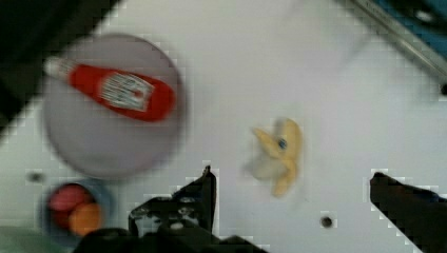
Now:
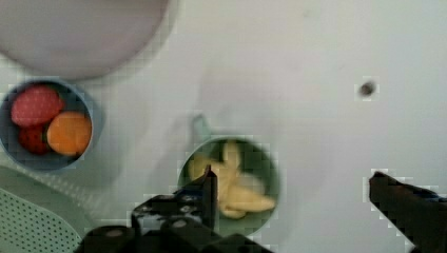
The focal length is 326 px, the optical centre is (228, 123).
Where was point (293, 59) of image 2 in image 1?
out of view
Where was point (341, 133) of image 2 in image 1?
[331, 20]
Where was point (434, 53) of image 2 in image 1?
out of view
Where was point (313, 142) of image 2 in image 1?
[311, 24]
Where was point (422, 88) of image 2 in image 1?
out of view
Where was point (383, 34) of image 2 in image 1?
out of view
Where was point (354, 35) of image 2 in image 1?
out of view
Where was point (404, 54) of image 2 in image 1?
out of view
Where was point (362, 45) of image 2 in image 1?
out of view
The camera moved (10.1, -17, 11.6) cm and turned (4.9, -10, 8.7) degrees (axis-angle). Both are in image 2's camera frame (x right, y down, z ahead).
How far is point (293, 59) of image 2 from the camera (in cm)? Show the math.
Match in image 1: out of view, so can't triangulate
Depth ≈ 42.1 cm
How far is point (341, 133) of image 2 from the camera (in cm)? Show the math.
Match in image 1: (331, 20)
Lens distortion: small
Corrected for the turn = (331, 20) rotated by (-4.9, 10, -8.7) degrees = (378, 25)
Shift in y = 25 − 133 = -108 px
Pixels from centre = 25 − 123 = -98 px
Depth = (focal length × move down − pixels from centre × move ahead) / shift = (326 × (-17) − (-98) × 11.6) / (-108) = (-5542 − (-1136.8)) / (-108) = -4405.2 / (-108) = 40.8 cm
